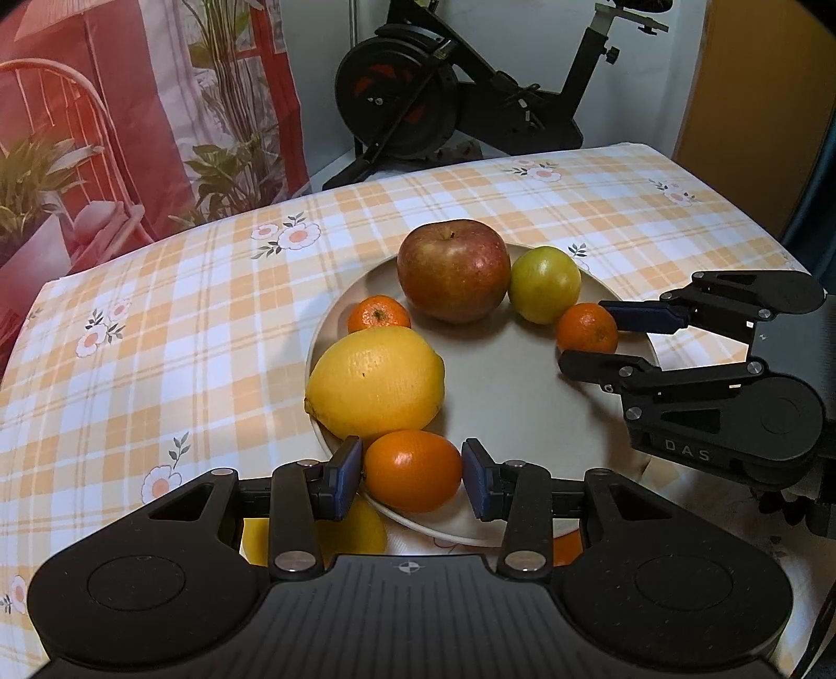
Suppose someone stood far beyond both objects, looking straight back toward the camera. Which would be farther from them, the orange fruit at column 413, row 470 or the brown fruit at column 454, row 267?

The orange fruit

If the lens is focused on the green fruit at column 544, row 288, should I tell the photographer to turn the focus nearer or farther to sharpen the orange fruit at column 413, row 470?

Nearer

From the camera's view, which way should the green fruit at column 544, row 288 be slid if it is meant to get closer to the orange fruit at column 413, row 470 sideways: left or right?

Left

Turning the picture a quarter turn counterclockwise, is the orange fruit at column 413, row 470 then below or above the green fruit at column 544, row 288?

Below

